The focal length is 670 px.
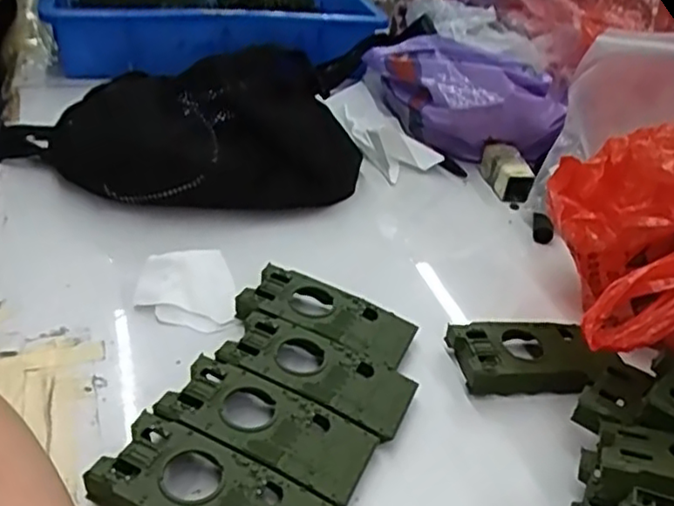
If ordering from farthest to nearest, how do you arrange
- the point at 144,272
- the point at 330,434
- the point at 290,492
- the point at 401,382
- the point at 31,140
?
the point at 31,140
the point at 144,272
the point at 401,382
the point at 330,434
the point at 290,492

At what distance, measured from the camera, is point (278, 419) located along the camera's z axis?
335 millimetres

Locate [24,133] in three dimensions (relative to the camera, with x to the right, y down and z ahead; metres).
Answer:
(-0.268, -0.102, 0.576)

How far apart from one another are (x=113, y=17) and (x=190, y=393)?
1.405 ft

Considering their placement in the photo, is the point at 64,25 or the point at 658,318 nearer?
the point at 658,318

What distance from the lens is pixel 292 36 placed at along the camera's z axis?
2.402ft

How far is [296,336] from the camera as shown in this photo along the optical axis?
15.19 inches

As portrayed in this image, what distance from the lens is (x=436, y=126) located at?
61.8 cm

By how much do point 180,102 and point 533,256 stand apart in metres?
0.313

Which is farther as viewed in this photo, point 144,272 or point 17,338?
point 144,272

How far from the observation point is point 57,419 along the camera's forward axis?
34.2 cm

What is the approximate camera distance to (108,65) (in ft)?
2.237

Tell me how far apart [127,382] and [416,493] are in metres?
0.165

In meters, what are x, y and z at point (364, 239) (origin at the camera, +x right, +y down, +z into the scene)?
(0.022, -0.011, 0.534)

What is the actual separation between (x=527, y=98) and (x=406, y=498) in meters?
0.393

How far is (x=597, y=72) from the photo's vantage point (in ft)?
1.586

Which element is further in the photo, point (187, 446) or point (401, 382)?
point (401, 382)

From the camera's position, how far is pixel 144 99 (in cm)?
53.0

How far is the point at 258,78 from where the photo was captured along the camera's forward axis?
1.786ft

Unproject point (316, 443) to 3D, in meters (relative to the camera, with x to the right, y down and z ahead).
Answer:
(-0.010, 0.094, 0.329)

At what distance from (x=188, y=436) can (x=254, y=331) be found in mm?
83

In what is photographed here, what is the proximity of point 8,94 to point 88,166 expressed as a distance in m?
0.191

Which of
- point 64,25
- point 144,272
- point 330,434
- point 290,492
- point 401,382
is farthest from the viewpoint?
point 64,25
